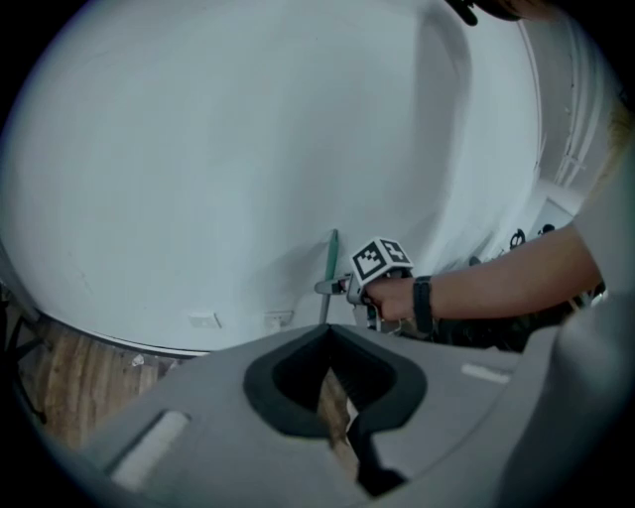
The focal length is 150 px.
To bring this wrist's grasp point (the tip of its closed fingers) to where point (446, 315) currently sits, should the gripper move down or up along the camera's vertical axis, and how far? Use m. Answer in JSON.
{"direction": "down", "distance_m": 0.038}

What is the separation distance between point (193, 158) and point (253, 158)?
0.092 meters

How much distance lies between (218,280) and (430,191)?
1.889 feet

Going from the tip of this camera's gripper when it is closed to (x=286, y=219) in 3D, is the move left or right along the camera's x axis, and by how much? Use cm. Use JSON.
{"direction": "left", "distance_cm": 7.4}

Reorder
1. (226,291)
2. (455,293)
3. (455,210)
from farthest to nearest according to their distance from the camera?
1. (455,210)
2. (226,291)
3. (455,293)

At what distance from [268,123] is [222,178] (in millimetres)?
107

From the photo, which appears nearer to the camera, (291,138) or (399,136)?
(291,138)

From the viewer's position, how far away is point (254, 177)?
21.0 cm

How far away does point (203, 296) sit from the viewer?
0.311 m

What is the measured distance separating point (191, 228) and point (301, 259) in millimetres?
229

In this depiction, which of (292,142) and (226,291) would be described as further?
(226,291)

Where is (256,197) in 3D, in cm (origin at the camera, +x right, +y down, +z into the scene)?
(-10.8, -9.1, 22.9)

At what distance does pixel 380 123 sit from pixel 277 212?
0.250 metres

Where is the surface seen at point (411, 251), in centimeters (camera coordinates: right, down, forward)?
(31.1, -0.4, 47.6)

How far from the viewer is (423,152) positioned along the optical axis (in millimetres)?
262

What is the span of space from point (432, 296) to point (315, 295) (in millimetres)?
323

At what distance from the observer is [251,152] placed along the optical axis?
0.188 meters

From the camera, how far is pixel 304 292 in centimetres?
41.6

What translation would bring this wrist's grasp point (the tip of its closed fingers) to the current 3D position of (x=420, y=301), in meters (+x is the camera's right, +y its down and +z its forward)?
(0.135, 0.017, 0.080)

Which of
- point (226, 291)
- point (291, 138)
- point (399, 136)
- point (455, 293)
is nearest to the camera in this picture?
point (455, 293)

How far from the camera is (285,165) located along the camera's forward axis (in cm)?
21.4

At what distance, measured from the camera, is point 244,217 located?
242mm

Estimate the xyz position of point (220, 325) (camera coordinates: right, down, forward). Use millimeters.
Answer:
(-317, 231, 391)

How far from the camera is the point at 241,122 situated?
0.159 m

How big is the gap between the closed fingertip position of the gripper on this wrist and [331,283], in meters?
0.199

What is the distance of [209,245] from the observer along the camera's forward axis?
249 mm

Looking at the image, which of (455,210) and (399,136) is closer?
(399,136)
